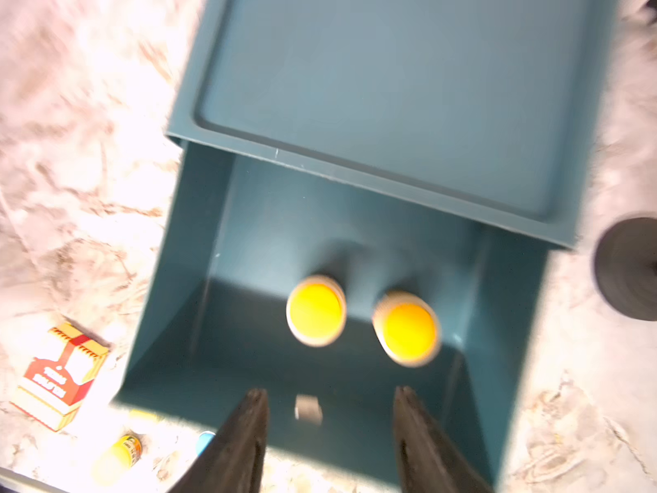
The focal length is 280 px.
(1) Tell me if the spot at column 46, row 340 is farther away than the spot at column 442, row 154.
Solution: yes
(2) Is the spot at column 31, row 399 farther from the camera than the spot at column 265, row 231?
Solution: yes
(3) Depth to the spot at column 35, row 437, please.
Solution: ~34 cm
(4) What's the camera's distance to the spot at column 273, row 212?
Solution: ~19 cm
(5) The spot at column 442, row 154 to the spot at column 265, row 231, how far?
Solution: ~12 cm
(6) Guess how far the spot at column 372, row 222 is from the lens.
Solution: ~19 cm
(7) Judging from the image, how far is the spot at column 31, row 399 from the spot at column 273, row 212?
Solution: ~38 cm
